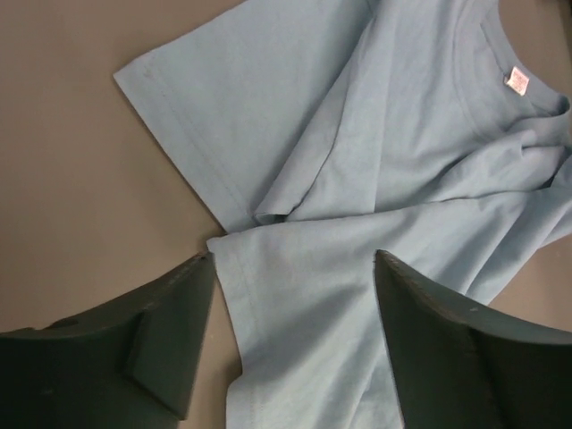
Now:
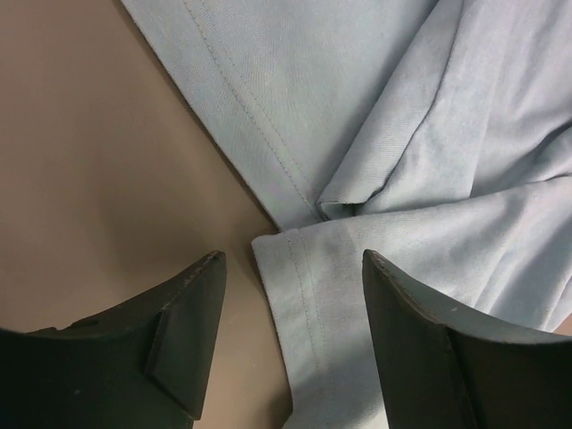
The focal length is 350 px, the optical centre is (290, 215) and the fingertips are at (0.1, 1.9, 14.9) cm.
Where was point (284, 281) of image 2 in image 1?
[231, 270]
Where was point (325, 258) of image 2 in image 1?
[259, 253]
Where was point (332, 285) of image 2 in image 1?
[266, 274]
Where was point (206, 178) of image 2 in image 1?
[174, 198]
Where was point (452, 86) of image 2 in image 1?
[345, 134]
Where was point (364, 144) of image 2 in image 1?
[285, 174]
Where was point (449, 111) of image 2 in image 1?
[346, 151]
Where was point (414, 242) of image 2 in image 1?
[325, 242]
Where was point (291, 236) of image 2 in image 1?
[235, 237]
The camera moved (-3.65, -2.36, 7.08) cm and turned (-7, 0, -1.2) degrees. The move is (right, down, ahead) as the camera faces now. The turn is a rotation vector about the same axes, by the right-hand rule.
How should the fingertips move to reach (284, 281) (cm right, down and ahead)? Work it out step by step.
Same point in image 1: (231, 270)
Lens distortion: small
With the camera's turn undone = (231, 270) rotated by (7, 0, 1.2) degrees = (231, 226)
Parallax in y = 226 - 281 = -55 px
Pixels from centre = 226 - 215 = 11 px
Depth = (focal length · move down - pixels from centre · move ahead) / parallax = (350 · (-2.36) - 11 · 7.08) / (-55) = (-826 - 77.88) / (-55) = -903.88 / (-55) = 16.4 cm
Right of the camera = (x - centre x) · depth / focal length = (284 - 290) · 16.4 / 350 = -0.3 cm
Down from the camera = (y - centre y) · depth / focal length = (281 - 215) · 16.4 / 350 = 3.1 cm
Offset = (right, down, depth) - fingertips = (-0.3, 3.1, 16.4) - (0.1, 1.9, 14.9) = (-0.4, 1.2, 1.5) cm
Would closing now pinch that exact spot? no
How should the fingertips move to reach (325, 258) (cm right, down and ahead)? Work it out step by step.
Same point in image 1: (259, 253)
Lens distortion: small
With the camera's turn undone = (259, 253) rotated by (7, 0, 1.2) degrees = (259, 209)
Parallax in x = 259 - 325 = -66 px
Pixels from centre = 259 - 290 = -31 px
Depth = (focal length · move right - pixels from centre · move ahead) / parallax = (350 · (-3.65) - (-31) · 7.08) / (-66) = (-1277.5 - (-219.48)) / (-66) = -1058.02 / (-66) = 16.0 cm
Right of the camera = (x - centre x) · depth / focal length = (325 - 290) · 16.0 / 350 = 1.6 cm
Down from the camera = (y - centre y) · depth / focal length = (258 - 215) · 16.0 / 350 = 2.0 cm
Offset = (right, down, depth) - fingertips = (1.6, 2.0, 16.0) - (0.1, 1.9, 14.9) = (1.5, 0.1, 1.1) cm
Would closing now pinch that exact spot? maybe
